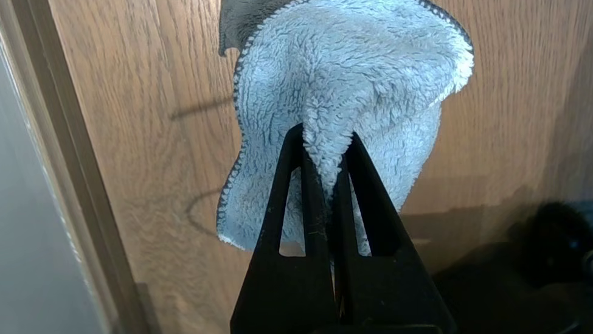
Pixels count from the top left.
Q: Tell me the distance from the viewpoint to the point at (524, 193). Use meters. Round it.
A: About 0.54 meters
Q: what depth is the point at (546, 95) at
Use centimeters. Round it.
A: About 48 centimeters
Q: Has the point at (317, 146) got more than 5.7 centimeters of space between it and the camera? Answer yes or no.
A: Yes
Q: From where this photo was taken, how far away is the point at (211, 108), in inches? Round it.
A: About 19 inches
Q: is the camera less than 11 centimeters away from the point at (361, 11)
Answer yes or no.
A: No
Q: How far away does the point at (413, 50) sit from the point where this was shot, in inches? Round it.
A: About 5 inches
